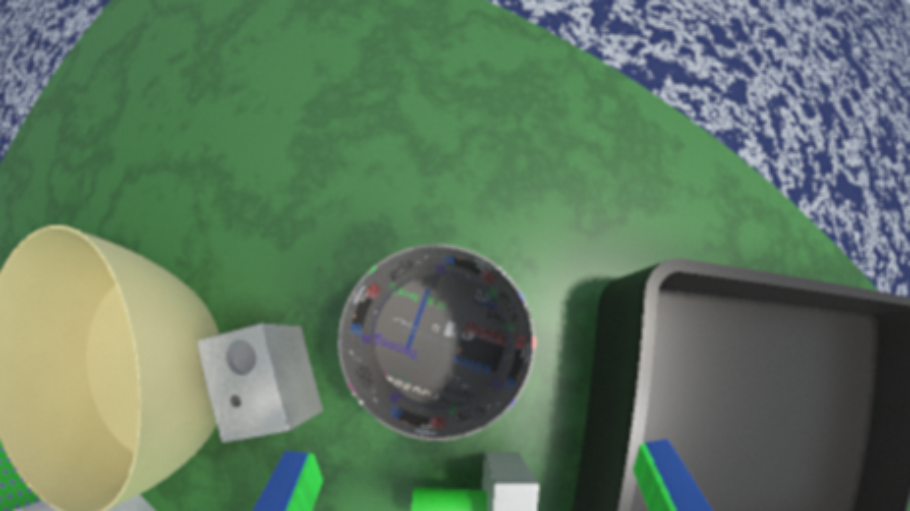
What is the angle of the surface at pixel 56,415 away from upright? 6°
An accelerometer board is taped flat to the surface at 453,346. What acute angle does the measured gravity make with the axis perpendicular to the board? 0°
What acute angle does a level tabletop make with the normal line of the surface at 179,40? 90°
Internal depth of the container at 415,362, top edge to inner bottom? 93 millimetres
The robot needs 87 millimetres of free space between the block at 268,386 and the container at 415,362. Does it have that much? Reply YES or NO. NO
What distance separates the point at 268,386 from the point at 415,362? 103 millimetres
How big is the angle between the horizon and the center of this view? 79°
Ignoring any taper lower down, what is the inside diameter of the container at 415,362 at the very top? 92 millimetres
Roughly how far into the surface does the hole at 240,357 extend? 9 millimetres
